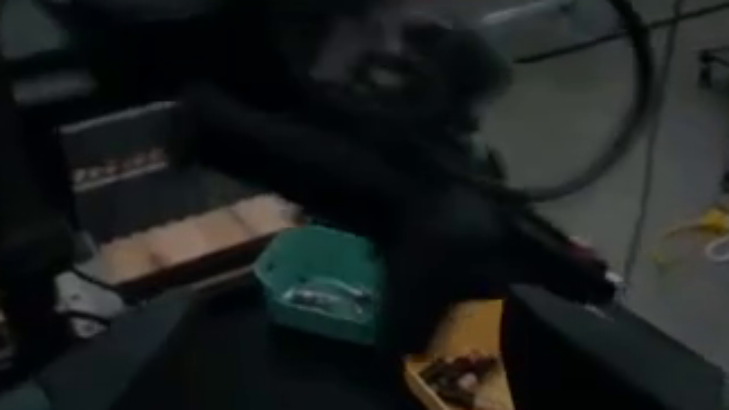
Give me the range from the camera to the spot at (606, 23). Its depth is about 13.3 feet.
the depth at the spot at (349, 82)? 1.0 feet from the camera.
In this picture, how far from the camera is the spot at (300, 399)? Its depth is about 2.1 feet.
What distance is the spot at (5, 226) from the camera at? Close to 1.9 feet.
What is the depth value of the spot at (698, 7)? 14.0 feet.
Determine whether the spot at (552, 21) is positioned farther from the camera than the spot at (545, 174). Yep.
